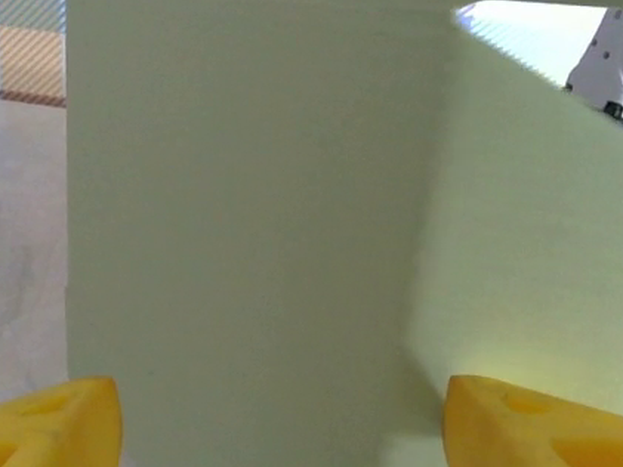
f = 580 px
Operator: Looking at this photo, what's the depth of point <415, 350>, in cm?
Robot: roughly 10.5 cm
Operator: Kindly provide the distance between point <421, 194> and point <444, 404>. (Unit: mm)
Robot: roughly 35 mm
